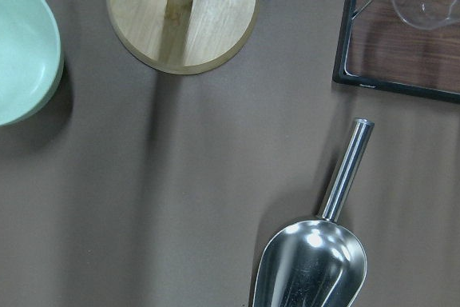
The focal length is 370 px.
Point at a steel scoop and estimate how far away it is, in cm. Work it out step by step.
Position in the image: (308, 295)
Endpoints: (296, 222), (366, 267)
Size in pixels = sqrt((366 - 296)^2 + (267 - 222)^2) = 83 px
Physical size: about 7.8 cm
Depth = focal length * physical size / size in pixels = 370 * 7.8 / 83 = 34.8 cm
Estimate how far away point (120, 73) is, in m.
0.369
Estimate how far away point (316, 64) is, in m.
0.376
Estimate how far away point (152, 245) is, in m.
0.375
